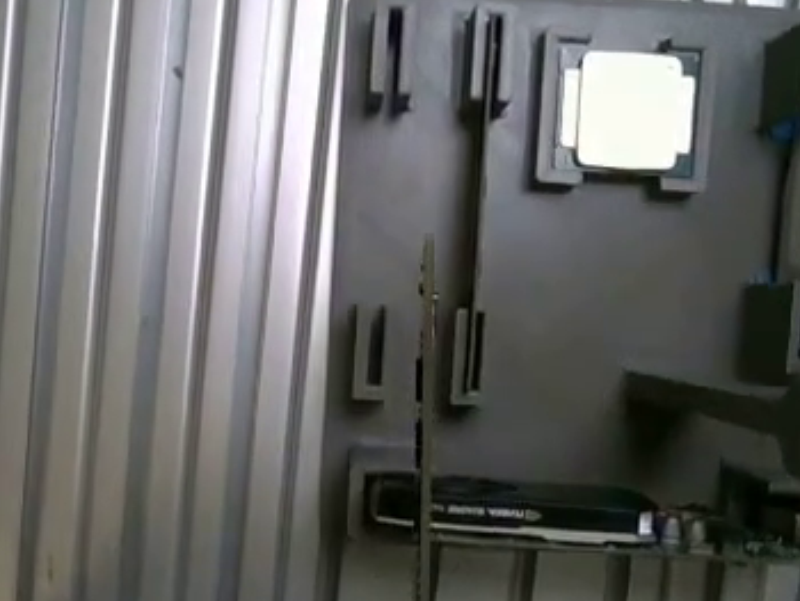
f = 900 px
- the square silver processor at (629,101) width, estimated: 0.050 meters
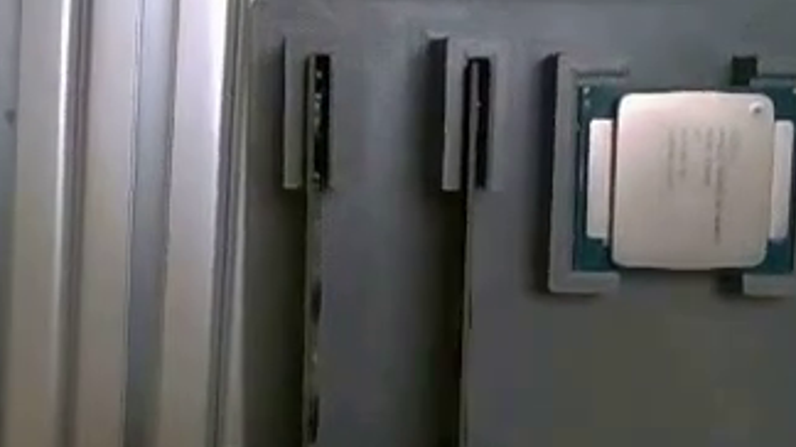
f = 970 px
- the square processor at (689,168) width, estimated: 0.039 meters
